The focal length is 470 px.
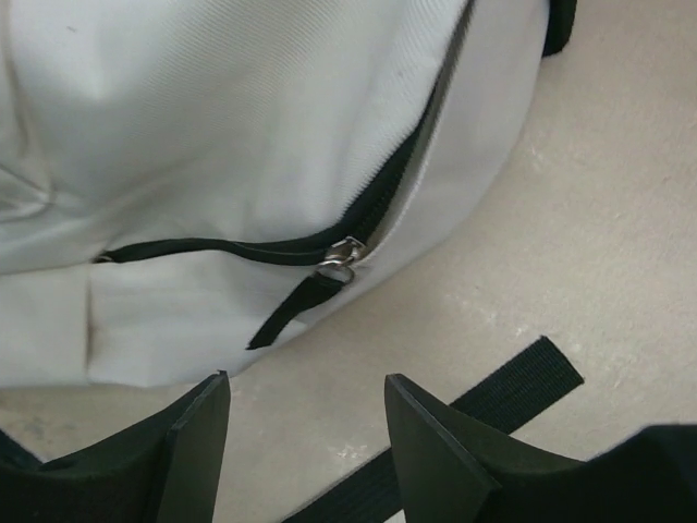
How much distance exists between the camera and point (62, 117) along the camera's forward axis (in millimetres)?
146

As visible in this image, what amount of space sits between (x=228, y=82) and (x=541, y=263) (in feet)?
0.496

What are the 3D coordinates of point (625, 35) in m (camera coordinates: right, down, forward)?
(0.120, -0.098, 0.214)

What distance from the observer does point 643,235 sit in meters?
0.208

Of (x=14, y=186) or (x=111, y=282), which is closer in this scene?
(x=14, y=186)

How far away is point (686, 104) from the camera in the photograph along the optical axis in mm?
209

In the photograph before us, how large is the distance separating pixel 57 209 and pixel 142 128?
5.7 cm

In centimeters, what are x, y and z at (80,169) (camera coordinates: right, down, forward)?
(-9.4, -3.2, 15.8)

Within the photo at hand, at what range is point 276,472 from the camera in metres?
0.220

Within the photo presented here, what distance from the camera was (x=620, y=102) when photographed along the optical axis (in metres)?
0.212

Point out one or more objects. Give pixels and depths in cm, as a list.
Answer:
- loose strap [522, 388]: 21.0 cm

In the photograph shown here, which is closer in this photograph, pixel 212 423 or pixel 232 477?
pixel 212 423

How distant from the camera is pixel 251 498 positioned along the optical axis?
0.725ft

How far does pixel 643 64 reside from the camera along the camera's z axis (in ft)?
0.695

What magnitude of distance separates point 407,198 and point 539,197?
111 mm

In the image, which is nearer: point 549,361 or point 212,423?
point 212,423

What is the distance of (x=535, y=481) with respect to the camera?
4.8cm

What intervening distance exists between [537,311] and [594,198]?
0.177ft
